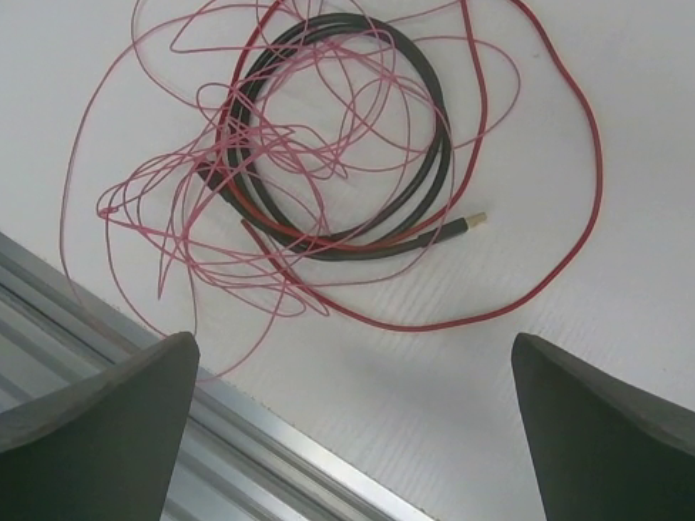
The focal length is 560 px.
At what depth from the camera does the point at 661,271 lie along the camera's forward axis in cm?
29.2

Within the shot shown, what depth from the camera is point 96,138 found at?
1.206ft

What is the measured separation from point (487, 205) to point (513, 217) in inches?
0.61

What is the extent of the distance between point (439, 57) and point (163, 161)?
0.182m

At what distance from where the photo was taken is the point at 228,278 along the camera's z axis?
0.340 m

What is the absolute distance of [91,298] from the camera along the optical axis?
358 millimetres

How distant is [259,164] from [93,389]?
0.837ft

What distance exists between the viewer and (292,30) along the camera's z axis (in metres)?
0.345

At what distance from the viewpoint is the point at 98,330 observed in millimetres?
355

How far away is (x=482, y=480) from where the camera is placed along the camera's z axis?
29.9 centimetres

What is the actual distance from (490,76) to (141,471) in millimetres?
284

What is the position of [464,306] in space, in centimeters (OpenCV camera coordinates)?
(6.6, 2.6, 31.0)

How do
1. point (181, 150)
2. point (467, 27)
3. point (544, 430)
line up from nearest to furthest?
point (544, 430), point (467, 27), point (181, 150)

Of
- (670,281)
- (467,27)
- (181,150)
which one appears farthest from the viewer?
(181,150)

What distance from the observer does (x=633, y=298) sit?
0.293m

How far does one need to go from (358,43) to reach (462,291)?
0.526 feet

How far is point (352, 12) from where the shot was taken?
34.1 centimetres

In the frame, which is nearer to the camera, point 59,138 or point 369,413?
point 369,413

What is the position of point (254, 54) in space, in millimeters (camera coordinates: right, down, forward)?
(-58, -128, 350)

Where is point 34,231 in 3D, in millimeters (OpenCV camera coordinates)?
(-208, -19, 371)

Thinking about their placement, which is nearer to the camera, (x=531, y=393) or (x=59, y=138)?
(x=531, y=393)

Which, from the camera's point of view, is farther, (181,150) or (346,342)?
(181,150)

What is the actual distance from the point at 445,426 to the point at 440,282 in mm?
80
